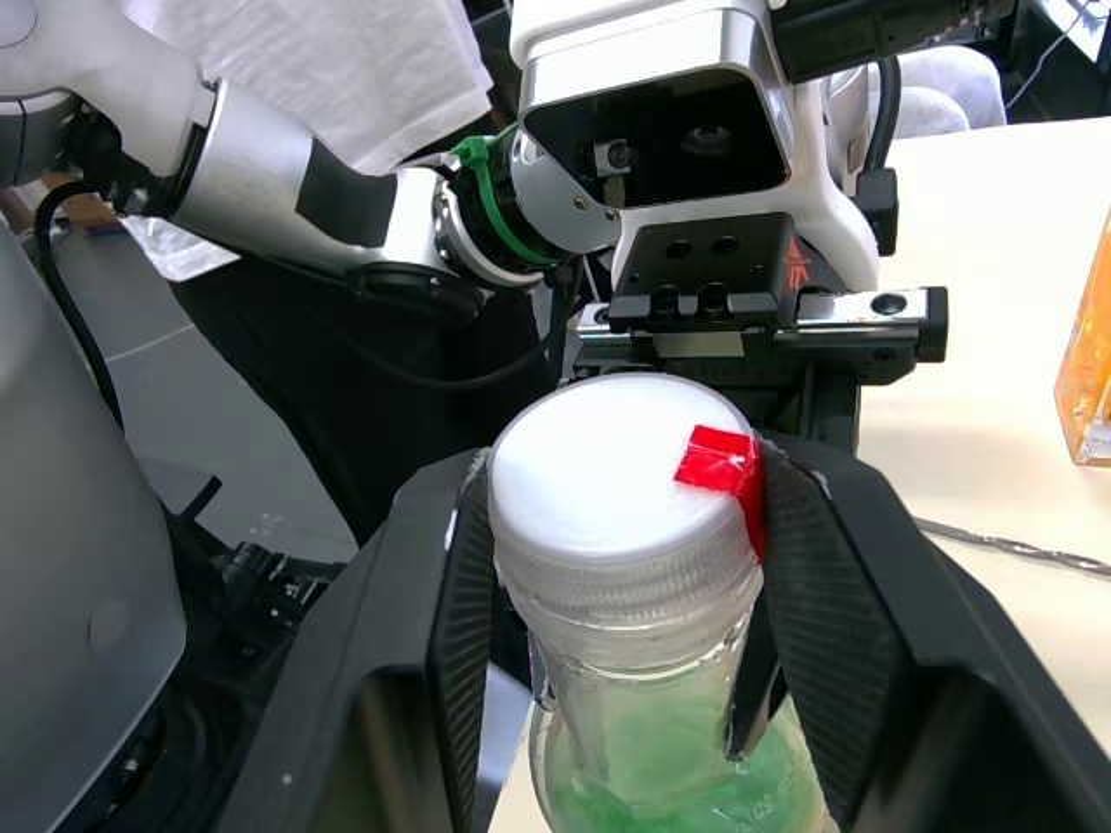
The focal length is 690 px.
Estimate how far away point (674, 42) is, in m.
0.101
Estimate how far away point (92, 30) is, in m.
0.225
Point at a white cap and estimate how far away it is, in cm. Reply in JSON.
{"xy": [627, 564], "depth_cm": 8.1}
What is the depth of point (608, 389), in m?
0.106
